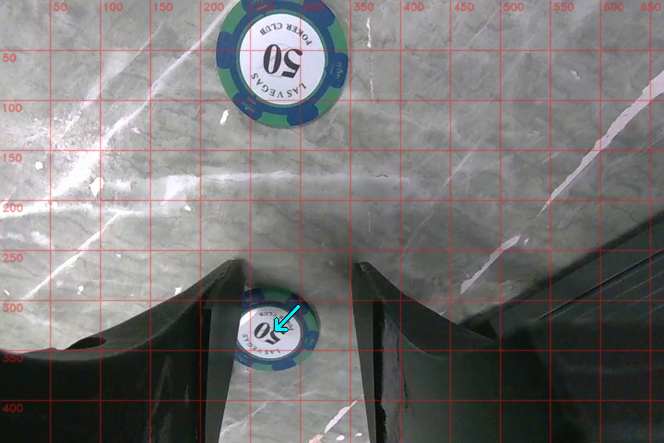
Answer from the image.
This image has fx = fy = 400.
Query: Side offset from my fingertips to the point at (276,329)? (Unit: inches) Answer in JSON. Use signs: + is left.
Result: {"left_in": 0.4}
